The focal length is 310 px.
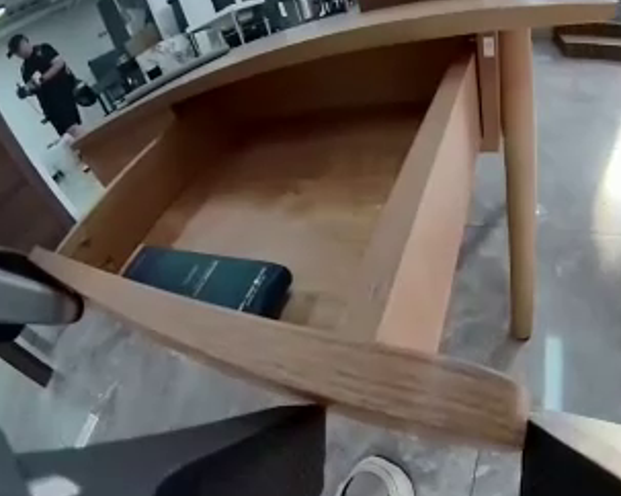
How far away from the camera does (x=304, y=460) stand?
81mm

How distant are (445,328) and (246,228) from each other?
36.3 cm

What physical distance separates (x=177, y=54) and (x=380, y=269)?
399.8cm

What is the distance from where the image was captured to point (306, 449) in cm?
8.2

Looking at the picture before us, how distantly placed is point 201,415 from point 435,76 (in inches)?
25.55

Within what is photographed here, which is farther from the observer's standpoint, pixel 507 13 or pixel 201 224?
pixel 201 224

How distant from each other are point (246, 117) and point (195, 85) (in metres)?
0.125

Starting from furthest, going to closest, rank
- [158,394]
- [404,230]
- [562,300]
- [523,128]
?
[158,394], [562,300], [523,128], [404,230]

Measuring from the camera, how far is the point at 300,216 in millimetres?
243

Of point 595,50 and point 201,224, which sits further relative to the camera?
point 595,50

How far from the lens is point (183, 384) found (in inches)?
24.89

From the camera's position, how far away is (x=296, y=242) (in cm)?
22.3

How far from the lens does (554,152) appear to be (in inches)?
26.18

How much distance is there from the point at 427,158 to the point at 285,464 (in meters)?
0.112

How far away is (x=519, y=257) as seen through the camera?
1.022 ft

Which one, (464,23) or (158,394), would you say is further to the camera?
(158,394)

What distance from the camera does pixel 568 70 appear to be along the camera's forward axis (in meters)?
1.081

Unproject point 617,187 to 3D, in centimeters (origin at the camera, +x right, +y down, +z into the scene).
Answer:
(71.1, -16.0, 48.2)

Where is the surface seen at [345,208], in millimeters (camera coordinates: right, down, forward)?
(22, -26, 200)

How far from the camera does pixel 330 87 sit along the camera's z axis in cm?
32.3

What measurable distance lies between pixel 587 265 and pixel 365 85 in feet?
1.632

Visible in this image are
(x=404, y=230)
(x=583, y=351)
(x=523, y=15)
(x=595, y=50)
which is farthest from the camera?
(x=595, y=50)

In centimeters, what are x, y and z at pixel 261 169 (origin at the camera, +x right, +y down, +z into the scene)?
(-4.7, -7.1, 29.1)
